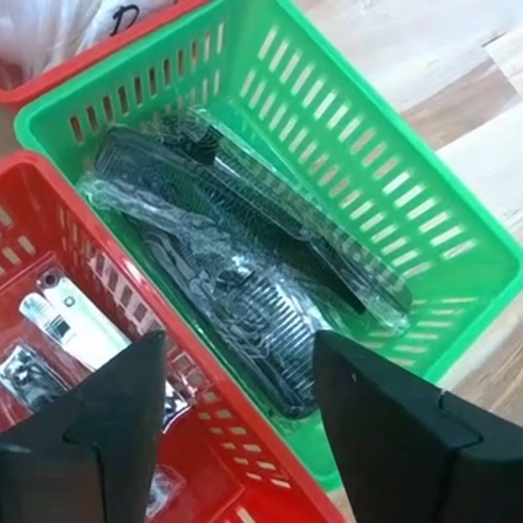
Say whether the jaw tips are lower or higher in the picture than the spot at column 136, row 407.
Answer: In the picture, the jaw tips appear higher than the spot at column 136, row 407.
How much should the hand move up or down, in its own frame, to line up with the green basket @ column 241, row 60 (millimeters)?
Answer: The gripper should go 70 mm up.
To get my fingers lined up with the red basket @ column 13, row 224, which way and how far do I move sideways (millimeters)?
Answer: Roughly 78 mm left.
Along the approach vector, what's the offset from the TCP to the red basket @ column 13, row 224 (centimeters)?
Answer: Estimated 6.4 cm.
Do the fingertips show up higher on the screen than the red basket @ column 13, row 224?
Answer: No.
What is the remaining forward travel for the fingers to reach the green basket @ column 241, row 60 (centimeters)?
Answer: Something like 12.6 cm.
